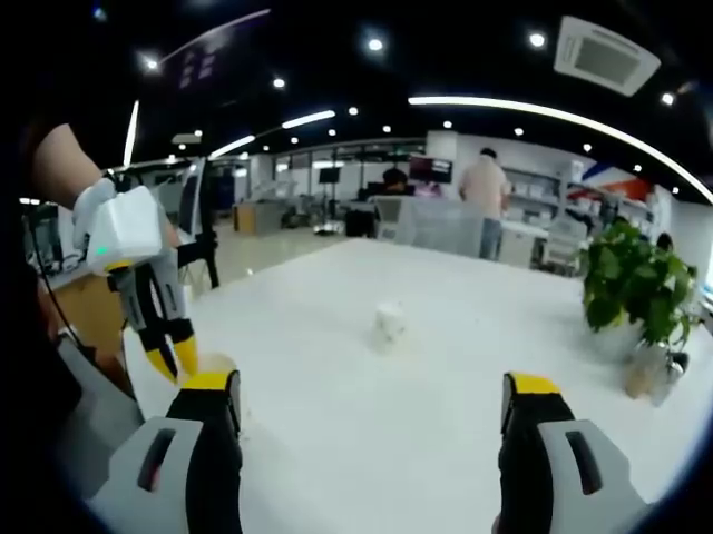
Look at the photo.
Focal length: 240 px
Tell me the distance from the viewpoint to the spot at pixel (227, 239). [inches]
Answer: ~180.8 in.
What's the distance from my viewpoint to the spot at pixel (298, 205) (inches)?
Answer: ~206.0 in.
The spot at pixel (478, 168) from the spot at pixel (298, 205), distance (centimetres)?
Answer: ~423.8 cm.
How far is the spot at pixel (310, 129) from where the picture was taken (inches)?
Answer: ~200.2 in.
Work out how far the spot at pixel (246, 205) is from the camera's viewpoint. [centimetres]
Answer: ~464.3 cm.
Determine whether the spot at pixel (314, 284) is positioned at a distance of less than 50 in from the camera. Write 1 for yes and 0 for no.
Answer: 1
